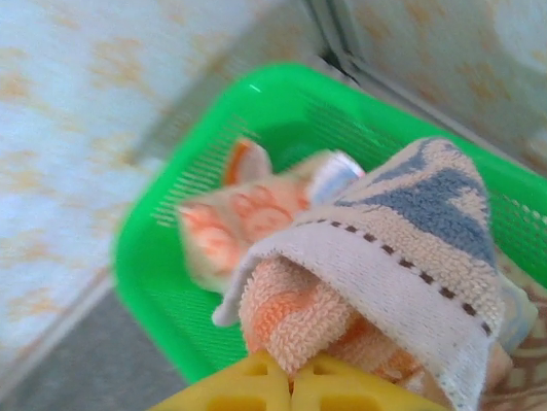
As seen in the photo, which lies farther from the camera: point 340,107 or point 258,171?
point 258,171
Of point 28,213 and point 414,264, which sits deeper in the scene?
point 28,213
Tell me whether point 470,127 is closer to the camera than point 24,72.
no
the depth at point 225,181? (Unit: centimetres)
42.2 centimeters
